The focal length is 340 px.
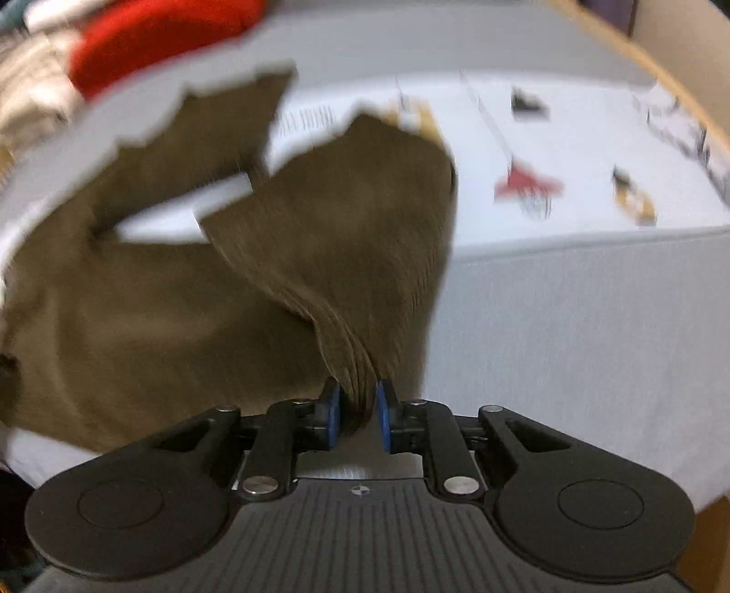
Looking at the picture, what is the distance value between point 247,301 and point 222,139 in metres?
0.260

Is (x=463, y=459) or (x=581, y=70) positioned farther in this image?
(x=581, y=70)

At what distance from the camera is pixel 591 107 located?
345mm

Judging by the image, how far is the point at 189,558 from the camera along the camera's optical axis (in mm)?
36

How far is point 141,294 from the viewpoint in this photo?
285 mm

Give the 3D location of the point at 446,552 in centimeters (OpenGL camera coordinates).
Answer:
(1.3, -3.7, -4.1)

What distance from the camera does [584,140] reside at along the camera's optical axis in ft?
1.042

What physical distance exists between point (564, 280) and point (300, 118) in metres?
0.369

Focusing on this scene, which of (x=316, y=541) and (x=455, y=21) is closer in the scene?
(x=316, y=541)

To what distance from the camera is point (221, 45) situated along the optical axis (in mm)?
606

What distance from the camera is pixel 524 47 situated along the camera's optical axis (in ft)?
1.441

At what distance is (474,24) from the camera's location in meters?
0.504

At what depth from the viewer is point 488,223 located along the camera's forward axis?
284 mm

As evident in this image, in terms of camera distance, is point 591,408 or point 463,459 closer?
point 463,459

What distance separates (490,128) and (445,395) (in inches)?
12.12

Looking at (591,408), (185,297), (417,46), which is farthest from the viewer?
(417,46)

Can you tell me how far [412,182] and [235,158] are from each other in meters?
0.219

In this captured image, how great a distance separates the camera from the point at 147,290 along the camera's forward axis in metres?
0.282

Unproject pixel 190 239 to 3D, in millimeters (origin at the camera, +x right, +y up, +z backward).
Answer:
(-157, 62, -282)

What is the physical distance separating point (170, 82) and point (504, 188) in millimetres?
766

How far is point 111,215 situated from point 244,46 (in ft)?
1.788

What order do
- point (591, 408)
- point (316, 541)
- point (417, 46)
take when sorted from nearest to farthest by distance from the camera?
1. point (316, 541)
2. point (591, 408)
3. point (417, 46)

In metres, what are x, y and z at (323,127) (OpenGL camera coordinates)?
(-0.048, 0.223, -0.381)
